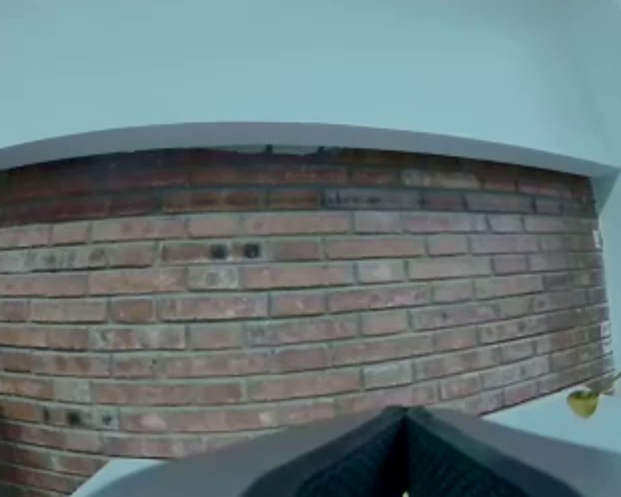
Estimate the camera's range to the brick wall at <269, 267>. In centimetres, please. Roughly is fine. 66
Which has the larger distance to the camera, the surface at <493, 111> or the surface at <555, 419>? surface at <493, 111>
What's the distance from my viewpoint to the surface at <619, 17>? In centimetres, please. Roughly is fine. 49
